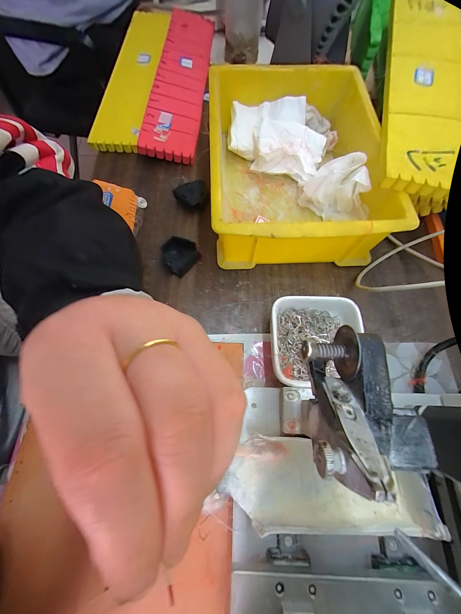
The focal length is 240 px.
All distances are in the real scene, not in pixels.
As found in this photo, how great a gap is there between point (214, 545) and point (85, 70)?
899 millimetres

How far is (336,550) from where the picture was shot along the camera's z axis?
0.17 m

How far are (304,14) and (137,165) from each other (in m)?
0.26

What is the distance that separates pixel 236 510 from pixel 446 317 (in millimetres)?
271

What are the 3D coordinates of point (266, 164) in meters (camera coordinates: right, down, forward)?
(0.045, -0.177, 0.295)

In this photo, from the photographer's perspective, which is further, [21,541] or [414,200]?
[414,200]

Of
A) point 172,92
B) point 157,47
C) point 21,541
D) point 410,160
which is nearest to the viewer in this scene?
point 21,541

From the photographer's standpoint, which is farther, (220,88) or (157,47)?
(157,47)

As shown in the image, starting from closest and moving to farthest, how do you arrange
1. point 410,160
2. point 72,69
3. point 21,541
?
point 21,541 < point 410,160 < point 72,69

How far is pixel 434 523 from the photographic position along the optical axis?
14.5 cm

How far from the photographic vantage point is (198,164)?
0.33 meters

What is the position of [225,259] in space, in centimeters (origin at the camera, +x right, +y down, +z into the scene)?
(-0.5, -5.2, 25.9)

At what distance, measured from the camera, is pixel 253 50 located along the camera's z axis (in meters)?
0.42

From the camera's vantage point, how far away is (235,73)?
0.28m

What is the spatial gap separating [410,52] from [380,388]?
0.40 metres

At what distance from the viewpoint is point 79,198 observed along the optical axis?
0.21 meters

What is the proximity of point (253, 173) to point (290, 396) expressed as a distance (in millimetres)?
274

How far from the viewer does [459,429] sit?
13.2 centimetres

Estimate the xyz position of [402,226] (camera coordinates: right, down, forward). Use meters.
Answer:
(0.147, -0.069, 0.203)

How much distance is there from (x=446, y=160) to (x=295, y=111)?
7.18 inches

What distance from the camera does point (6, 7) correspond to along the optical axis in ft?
1.75

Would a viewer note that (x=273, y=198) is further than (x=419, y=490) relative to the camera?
Yes

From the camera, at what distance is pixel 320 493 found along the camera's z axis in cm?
17.2
